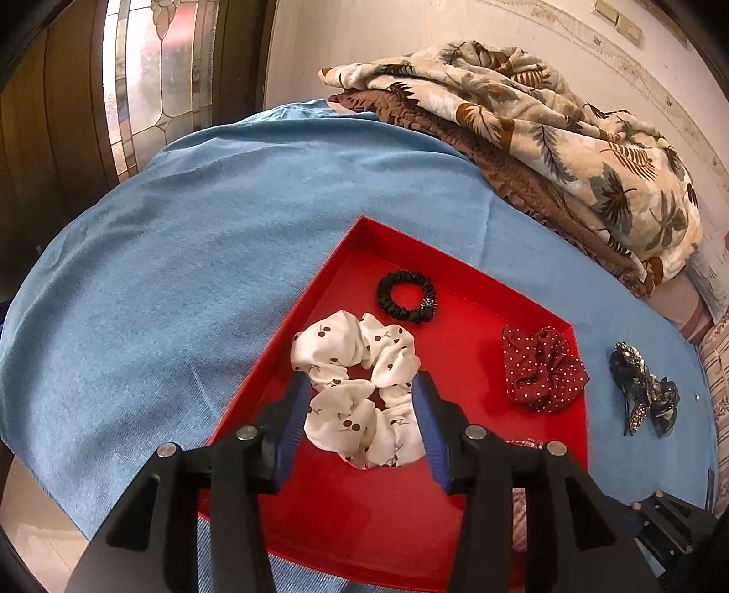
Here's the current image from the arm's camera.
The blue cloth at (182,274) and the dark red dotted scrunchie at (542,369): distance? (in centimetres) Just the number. 29.0
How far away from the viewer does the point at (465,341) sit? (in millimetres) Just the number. 214
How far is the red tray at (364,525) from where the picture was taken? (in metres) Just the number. 0.113
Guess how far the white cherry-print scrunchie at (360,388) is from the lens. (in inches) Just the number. 5.3
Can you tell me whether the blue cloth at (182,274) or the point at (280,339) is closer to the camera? point at (280,339)
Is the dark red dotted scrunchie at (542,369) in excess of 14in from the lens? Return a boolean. False
